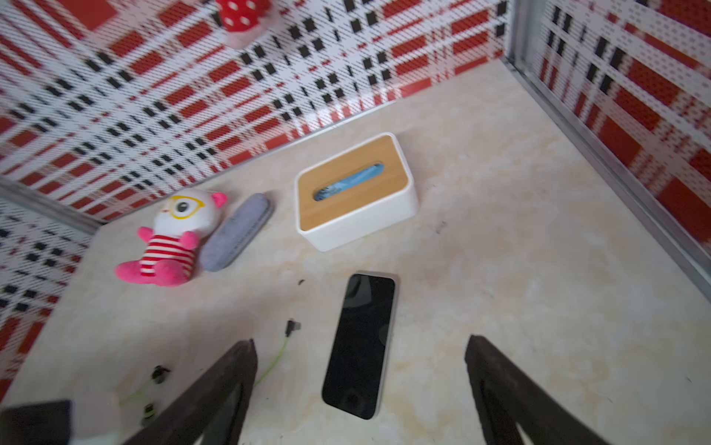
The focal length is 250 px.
Q: Please report the distance between the lens and the phone near (356, 363). Answer in metres. Digits only.
A: 0.298
Q: which direction should the robot hand go, and how much, to face the phone near (356, 363) straight on
Answer in metres. Digits only. Use signs: + is left and down.
A: (+0.004, +0.190)
